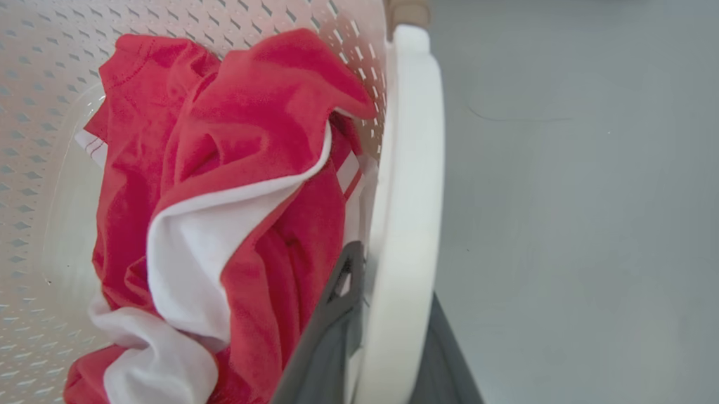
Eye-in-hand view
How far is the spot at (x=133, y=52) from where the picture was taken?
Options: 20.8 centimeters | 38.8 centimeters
20.8 centimeters
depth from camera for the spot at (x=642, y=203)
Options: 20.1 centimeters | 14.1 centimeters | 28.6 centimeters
20.1 centimeters
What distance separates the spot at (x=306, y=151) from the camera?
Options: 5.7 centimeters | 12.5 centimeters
12.5 centimeters
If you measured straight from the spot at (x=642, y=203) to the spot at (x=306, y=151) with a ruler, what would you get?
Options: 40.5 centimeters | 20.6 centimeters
20.6 centimeters
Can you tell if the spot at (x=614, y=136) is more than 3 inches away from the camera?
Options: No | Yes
Yes
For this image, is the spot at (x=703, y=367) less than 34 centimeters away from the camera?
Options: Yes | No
Yes
